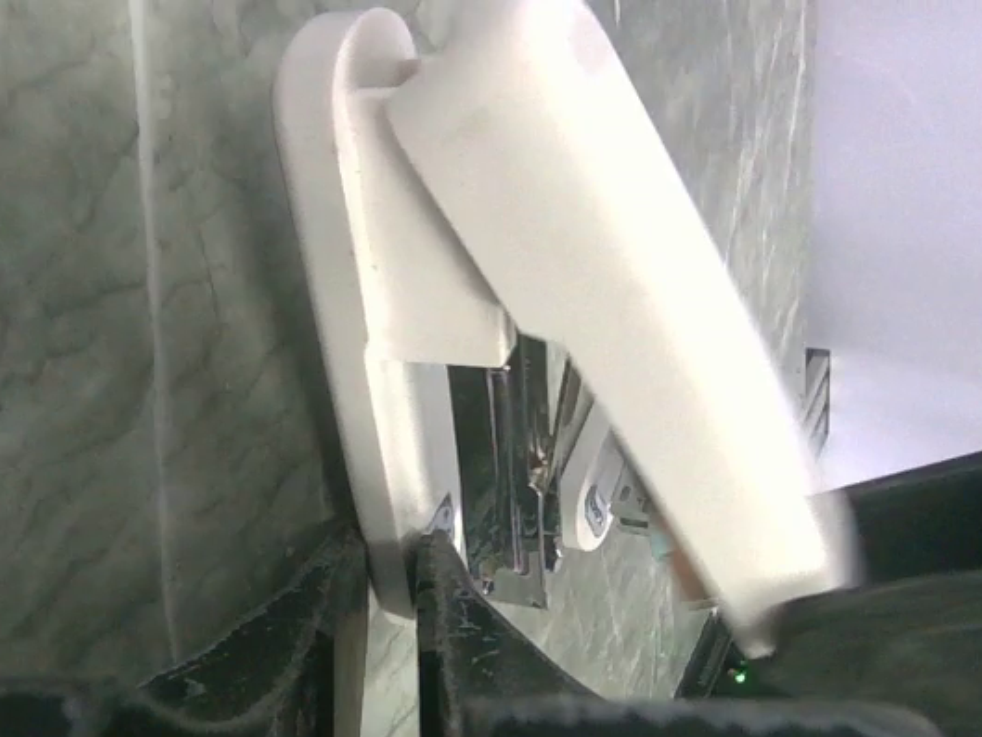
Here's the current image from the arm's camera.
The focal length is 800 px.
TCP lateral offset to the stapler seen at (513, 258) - Right 1.7 centimeters
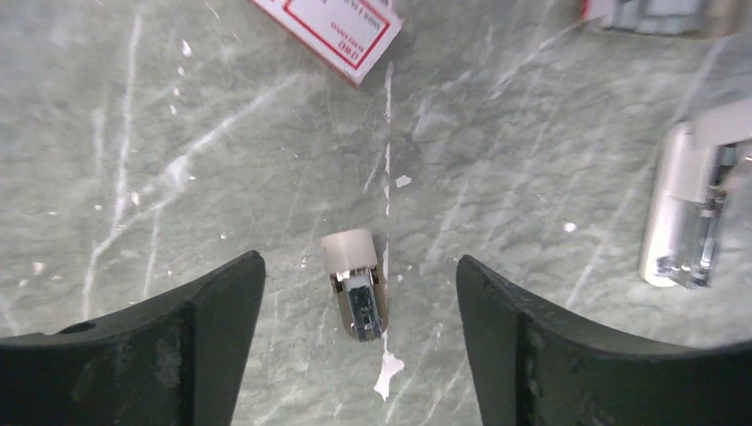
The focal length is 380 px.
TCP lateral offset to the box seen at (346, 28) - Left 0.8 centimeters
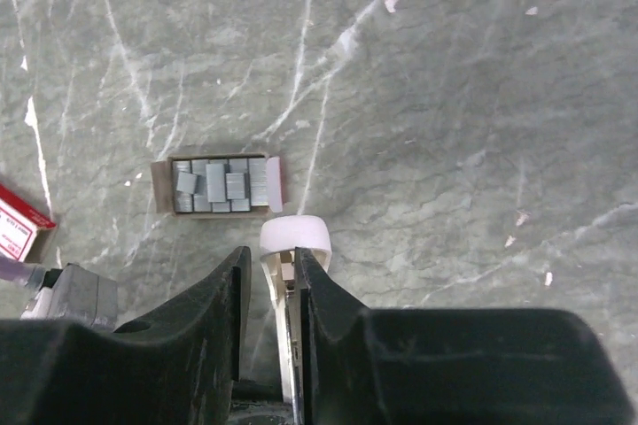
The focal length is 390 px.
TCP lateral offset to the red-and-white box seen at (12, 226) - Left 19.6 centimeters
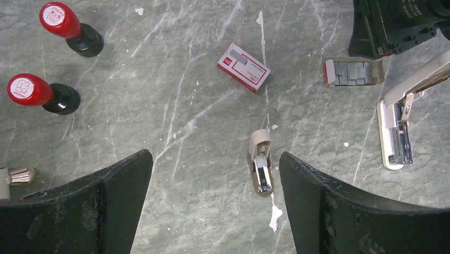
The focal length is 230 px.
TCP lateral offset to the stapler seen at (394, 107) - Right 24.5 centimeters
